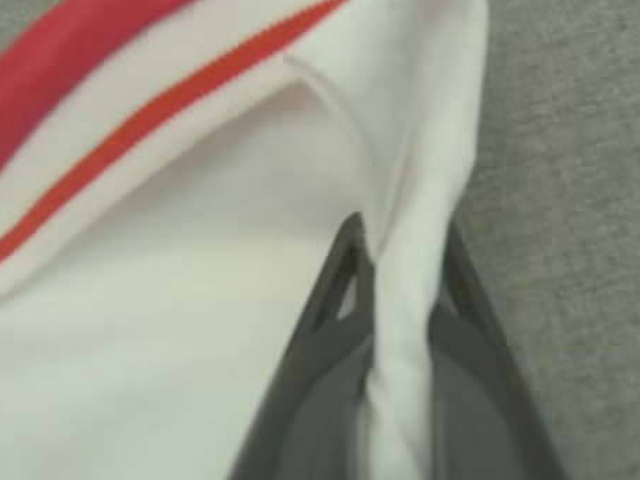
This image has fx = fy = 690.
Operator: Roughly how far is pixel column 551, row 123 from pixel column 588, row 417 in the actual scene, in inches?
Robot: roughly 1.9 inches
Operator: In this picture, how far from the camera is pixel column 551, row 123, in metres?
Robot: roughly 0.114 metres
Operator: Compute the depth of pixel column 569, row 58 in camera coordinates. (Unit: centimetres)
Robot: roughly 11.9 centimetres
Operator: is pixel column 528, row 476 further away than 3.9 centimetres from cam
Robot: yes
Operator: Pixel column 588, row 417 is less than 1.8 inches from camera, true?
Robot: no
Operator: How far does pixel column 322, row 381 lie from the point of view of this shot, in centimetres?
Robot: roughly 7.5 centimetres
